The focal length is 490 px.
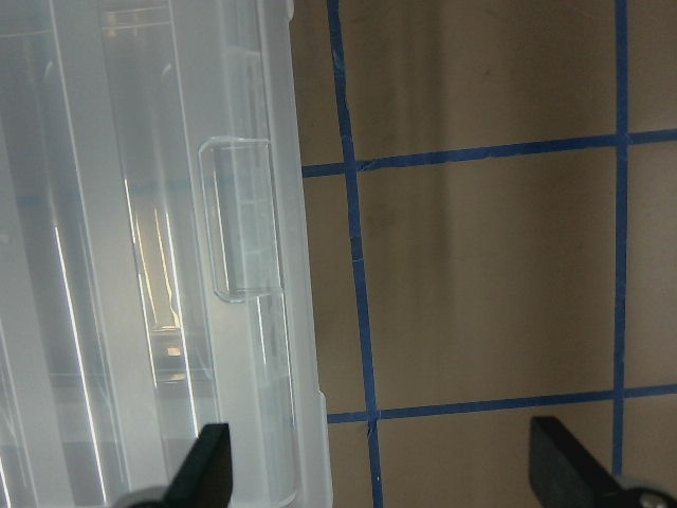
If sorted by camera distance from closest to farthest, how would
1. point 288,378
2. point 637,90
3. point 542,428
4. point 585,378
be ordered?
point 542,428
point 288,378
point 637,90
point 585,378

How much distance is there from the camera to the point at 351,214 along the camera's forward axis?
0.436 m

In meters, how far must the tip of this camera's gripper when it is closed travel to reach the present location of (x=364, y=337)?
0.299

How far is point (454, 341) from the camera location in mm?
459

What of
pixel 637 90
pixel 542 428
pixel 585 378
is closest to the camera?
pixel 542 428

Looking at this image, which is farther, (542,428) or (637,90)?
(637,90)

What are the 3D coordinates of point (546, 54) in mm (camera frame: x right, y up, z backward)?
(172, 168, -409)

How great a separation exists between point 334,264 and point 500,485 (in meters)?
0.280

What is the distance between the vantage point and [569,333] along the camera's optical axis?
457mm

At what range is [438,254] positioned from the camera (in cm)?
44.3

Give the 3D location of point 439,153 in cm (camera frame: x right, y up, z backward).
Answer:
(8.6, 8.8, -42.6)

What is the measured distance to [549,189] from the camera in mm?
431

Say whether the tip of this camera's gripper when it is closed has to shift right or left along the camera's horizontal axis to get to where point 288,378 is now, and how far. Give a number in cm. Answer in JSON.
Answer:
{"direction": "left", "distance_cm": 4.4}

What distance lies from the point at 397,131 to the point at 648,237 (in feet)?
0.804

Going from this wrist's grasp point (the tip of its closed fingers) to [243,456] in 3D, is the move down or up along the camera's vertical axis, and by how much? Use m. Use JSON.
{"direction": "down", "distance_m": 0.067}

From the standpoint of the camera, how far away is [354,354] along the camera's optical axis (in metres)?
0.461

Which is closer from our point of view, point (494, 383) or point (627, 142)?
point (627, 142)

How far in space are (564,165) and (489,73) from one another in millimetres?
103

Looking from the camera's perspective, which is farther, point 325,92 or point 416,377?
point 416,377

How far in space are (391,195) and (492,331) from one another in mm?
159

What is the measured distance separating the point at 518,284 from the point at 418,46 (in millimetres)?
227

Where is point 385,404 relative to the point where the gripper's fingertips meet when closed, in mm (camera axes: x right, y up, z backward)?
(32, -86, -311)

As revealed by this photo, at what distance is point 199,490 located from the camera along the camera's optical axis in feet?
0.376

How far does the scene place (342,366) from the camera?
464 mm

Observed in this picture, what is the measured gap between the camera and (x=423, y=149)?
0.425 m

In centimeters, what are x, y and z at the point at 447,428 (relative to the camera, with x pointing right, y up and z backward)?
(10.5, -16.7, -47.6)

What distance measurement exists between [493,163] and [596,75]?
4.31 inches
